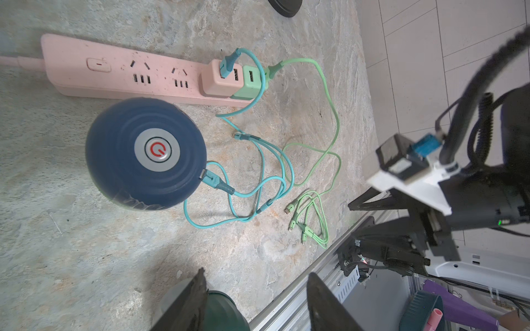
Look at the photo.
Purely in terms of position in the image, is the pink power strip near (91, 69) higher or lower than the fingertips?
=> Higher
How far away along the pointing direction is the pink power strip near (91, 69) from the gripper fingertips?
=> 0.138 m
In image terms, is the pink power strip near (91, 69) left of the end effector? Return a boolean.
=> True
